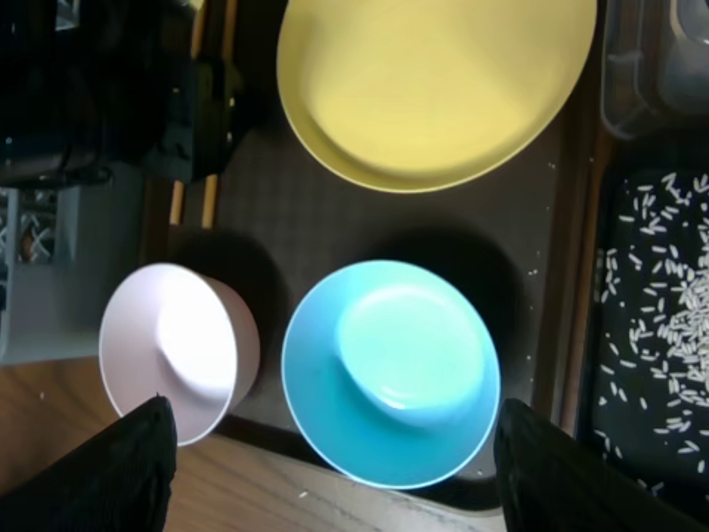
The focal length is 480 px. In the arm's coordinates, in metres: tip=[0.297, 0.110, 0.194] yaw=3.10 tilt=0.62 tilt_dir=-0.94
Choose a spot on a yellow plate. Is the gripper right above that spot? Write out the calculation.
Yellow plate: at (427, 82)
Going straight down, the gripper lands at: (471, 341)
Gap right in the image ≈ -0.024 m
Gap up in the image ≈ 0.154 m
Image right, in the arm's axes = (cos(yaw), sin(yaw)) = (cos(3.10), sin(3.10)) = (-0.999, 0.042)
Image up, in the arm's axes = (-sin(yaw), cos(yaw)) = (-0.042, -0.999)
Move = gap right × image right + gap up × image up = -0.024 × (-0.999, 0.042) + 0.154 × (-0.042, -0.999) = (0.018, -0.155) m
Goal = tip + move = (0.297, 0.110) + (0.018, -0.155) = (0.315, -0.045) m
Length of the move = √(0.018² + (-0.155)²) = 0.156 m
Lined up (within 0.02 m)? 0.156 ≥ 0.02, so no
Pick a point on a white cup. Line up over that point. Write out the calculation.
White cup: at (180, 352)
Going straight down, the gripper lands at: (471, 341)
Gap right in the image ≈ -0.215 m
Gap up in the image ≈ -0.020 m
Image right, in the arm's axes = (cos(yaw), sin(yaw)) = (cos(3.10), sin(3.10)) = (-0.999, 0.042)
Image up, in the arm's axes = (-sin(yaw), cos(yaw)) = (-0.042, -0.999)
Move = gap right × image right + gap up × image up = -0.215 × (-0.999, 0.042) + (-0.020) × (-0.042, -0.999) = (0.216, 0.011) m
Goal = tip + move = (0.297, 0.110) + (0.216, 0.011) = (0.513, 0.121) m
Length of the move = √(0.216² + 0.011²) = 0.216 m
Lined up already (within 0.02 m)? 0.216 ≥ 0.02, so no
